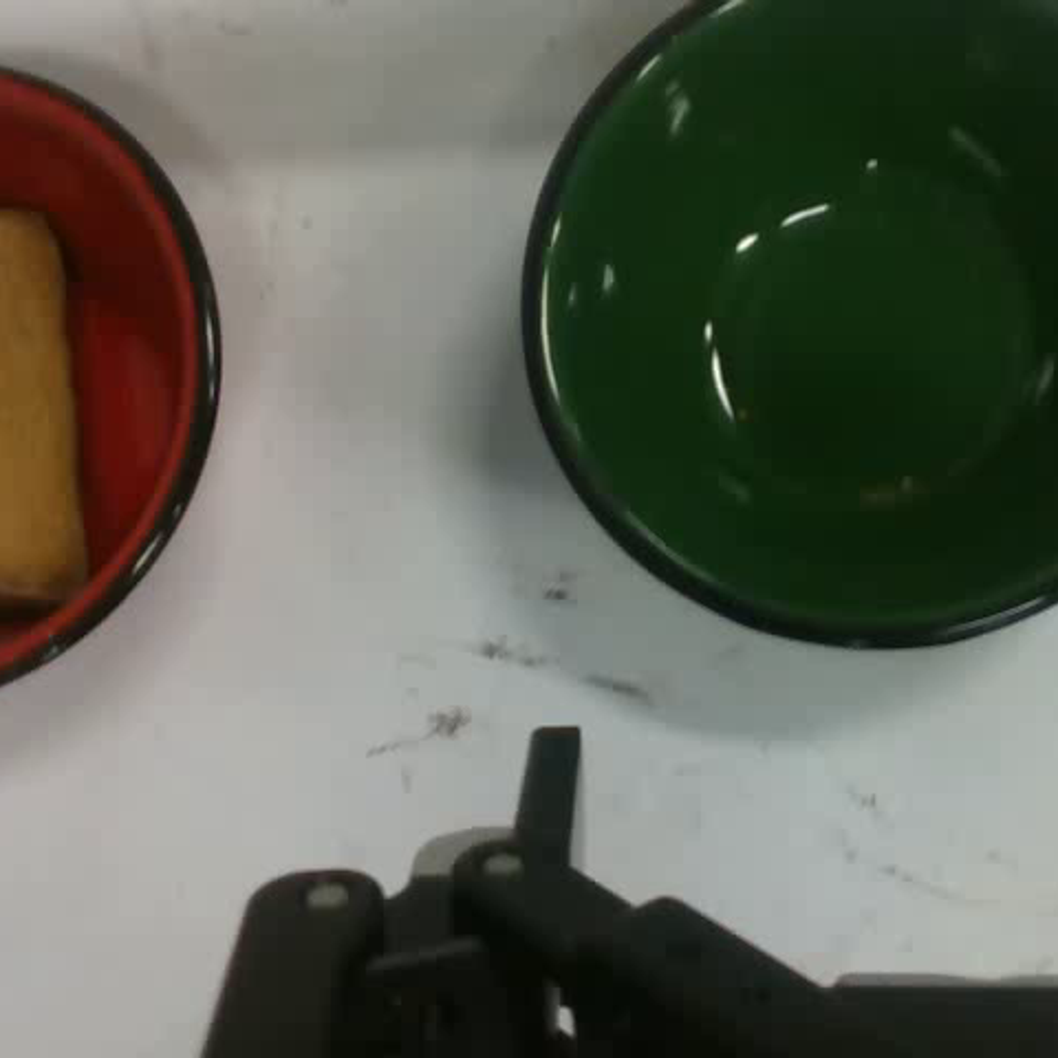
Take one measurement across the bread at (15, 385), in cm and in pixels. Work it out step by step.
Actual size ≈ 10.2 cm
Edges: (15, 212), (15, 602)
Size in the image = 602 - 212 = 390 px
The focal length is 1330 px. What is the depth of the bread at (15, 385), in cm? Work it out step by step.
Depth = focal length · actual size / size in the image = 1330 · 10.2 / 390 = 34.8 cm
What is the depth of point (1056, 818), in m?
0.346
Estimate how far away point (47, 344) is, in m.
0.357
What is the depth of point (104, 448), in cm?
36.8
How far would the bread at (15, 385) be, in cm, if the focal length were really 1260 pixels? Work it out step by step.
Depth = focal length · actual size / size in the image = 1260 · 10.2 / 390 = 33.0 cm
